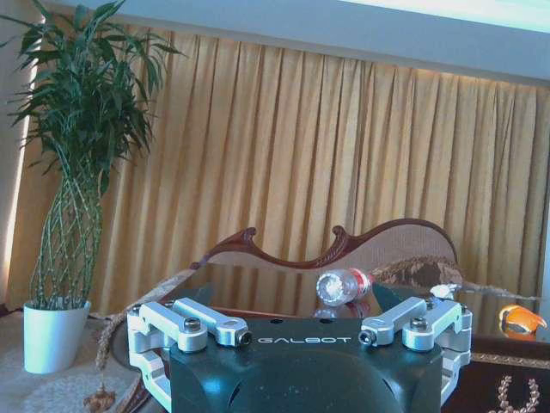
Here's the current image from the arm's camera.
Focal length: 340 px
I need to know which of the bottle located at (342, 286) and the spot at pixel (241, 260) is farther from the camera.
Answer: The spot at pixel (241, 260).
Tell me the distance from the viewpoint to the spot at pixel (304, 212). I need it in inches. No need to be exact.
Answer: 107 inches.
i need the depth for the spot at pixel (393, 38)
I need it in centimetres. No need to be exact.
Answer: 230 centimetres.
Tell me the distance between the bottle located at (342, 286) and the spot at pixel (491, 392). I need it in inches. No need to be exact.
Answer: 12 inches.
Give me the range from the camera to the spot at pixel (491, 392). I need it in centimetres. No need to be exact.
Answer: 55 centimetres.
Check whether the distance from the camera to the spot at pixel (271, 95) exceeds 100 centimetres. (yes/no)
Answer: Yes.
